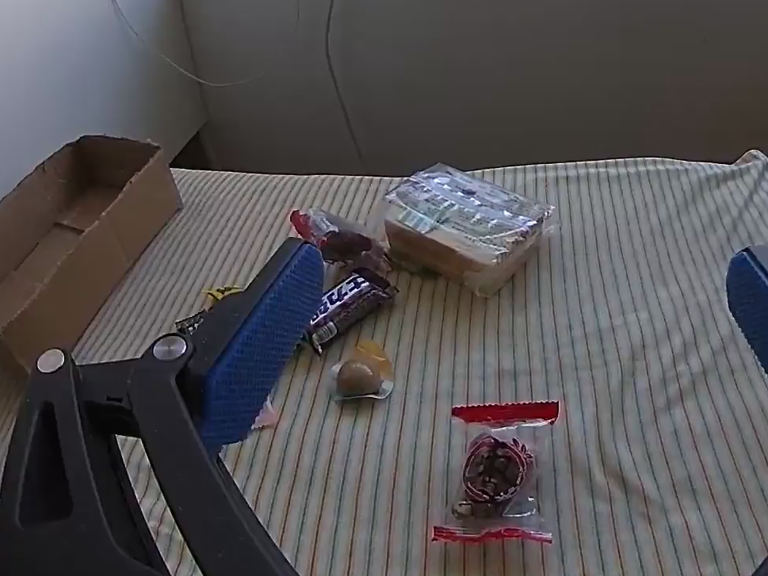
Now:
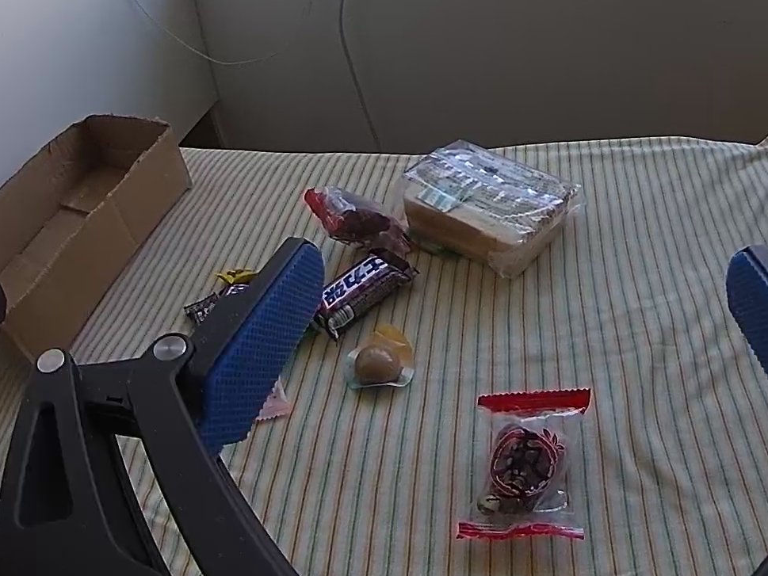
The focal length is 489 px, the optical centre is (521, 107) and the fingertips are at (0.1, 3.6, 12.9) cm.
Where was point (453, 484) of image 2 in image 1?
[429, 490]
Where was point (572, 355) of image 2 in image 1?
[544, 370]
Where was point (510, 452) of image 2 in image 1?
[481, 460]
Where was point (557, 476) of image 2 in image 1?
[526, 484]
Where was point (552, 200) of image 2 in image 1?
[526, 221]
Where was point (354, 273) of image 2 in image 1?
[337, 291]
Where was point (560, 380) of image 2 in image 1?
[532, 394]
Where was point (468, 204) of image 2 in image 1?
[446, 226]
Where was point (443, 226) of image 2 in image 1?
[422, 246]
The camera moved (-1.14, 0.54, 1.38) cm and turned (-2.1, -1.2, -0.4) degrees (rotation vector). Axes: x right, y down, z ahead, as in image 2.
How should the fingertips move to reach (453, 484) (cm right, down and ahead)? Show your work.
Match in image 1: (429, 490)
Lens distortion: too large to triangulate
Depth ~ 18.8 cm
Right of the camera ~ -3.4 cm
Down from the camera ~ 18.8 cm
Offset = (right, down, depth) - fingertips = (-3.4, 18.8, 18.8) - (0.1, 3.6, 12.9) = (-3.5, 15.2, 5.9) cm
Would closing now pinch that exact spot? no
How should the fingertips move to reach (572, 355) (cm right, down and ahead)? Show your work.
Match in image 1: (544, 370)
Lens distortion: too large to triangulate
Depth ~ 26.1 cm
Right of the camera ~ 3.0 cm
Down from the camera ~ 14.7 cm
Offset = (right, down, depth) - fingertips = (3.0, 14.7, 26.1) - (0.1, 3.6, 12.9) = (2.9, 11.1, 13.2) cm
Would closing now pinch that exact spot? no
